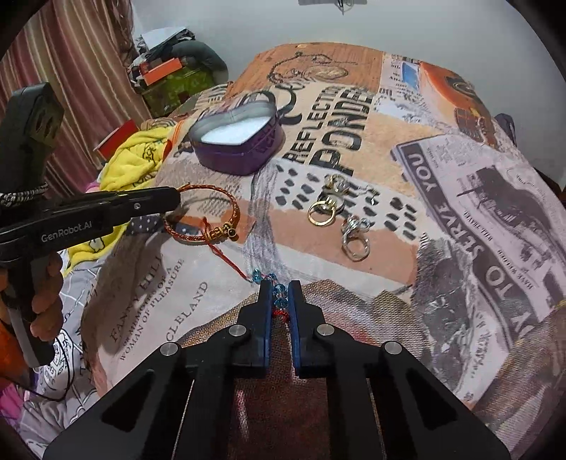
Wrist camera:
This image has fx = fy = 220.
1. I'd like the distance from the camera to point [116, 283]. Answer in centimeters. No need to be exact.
around 15 cm
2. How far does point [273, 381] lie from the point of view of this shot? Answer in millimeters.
around 97 mm
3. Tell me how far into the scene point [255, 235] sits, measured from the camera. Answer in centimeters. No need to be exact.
around 16 cm
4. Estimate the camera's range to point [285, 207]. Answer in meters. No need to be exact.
around 0.17 m
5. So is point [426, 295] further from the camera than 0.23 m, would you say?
nope
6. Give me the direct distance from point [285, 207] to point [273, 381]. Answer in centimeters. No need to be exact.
around 12 cm
